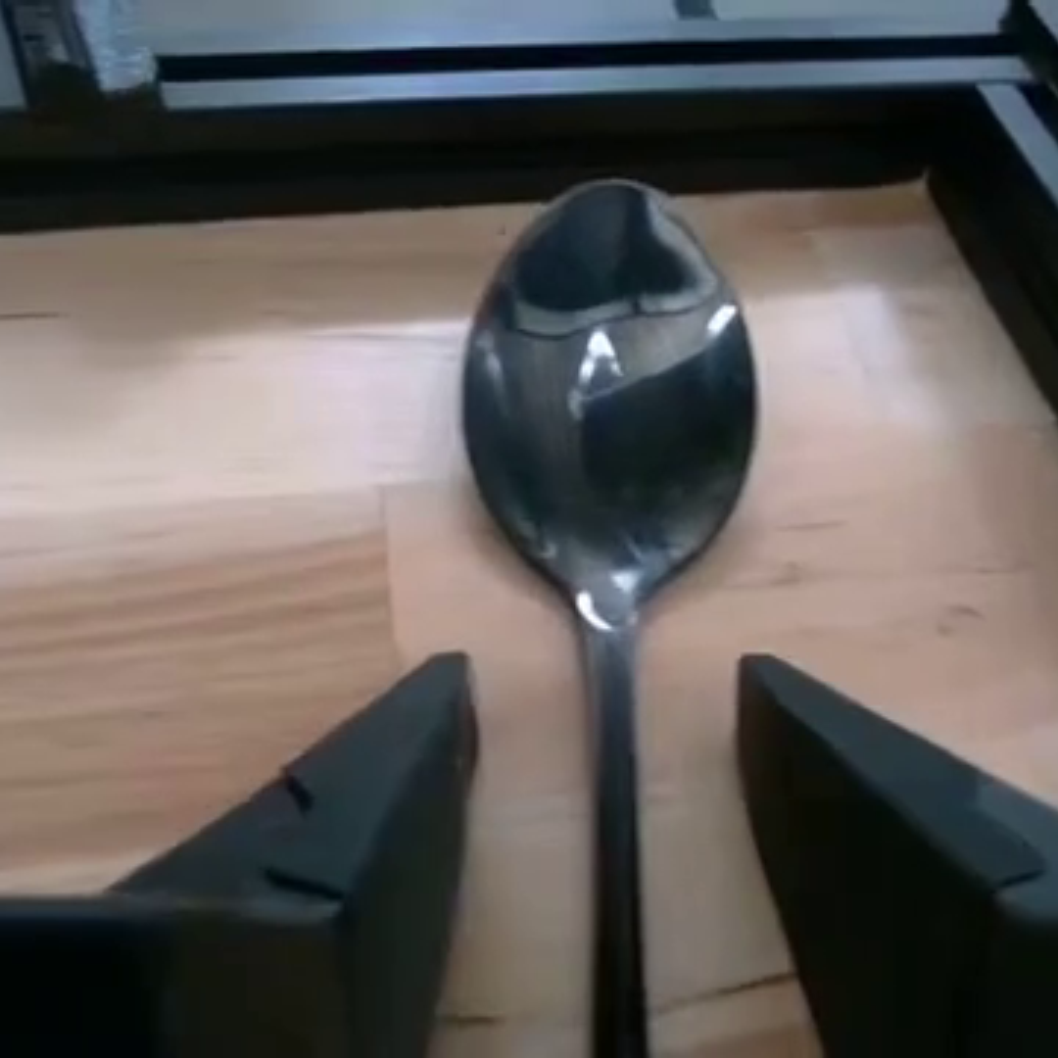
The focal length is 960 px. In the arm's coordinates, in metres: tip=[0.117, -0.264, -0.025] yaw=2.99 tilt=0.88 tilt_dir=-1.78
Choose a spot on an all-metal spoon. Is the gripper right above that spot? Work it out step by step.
All-metal spoon: pixel (612, 398)
Spot straight below the gripper: (615, 694)
Gap right in the picture ≈ -0.002 m
Gap up in the picture ≈ 0.026 m
Picture right, in the arm's axes = (cos(yaw), sin(yaw)) = (cos(2.99), sin(2.99)) = (-0.989, 0.151)
Picture up, in the arm's axes = (-sin(yaw), cos(yaw)) = (-0.151, -0.989)
Move = gap right · picture right + gap up · picture up = -0.002 · (-0.989, 0.151) + 0.026 · (-0.151, -0.989) = (-0.002, -0.026) m
Target = tip + move = (0.117, -0.264) + (-0.002, -0.026) = (0.115, -0.290) m
Length of the move = √((-0.002)² + (-0.026)²) = 0.026 m
Lined up (within 0.02 m)? 0.026 ≥ 0.02, so no
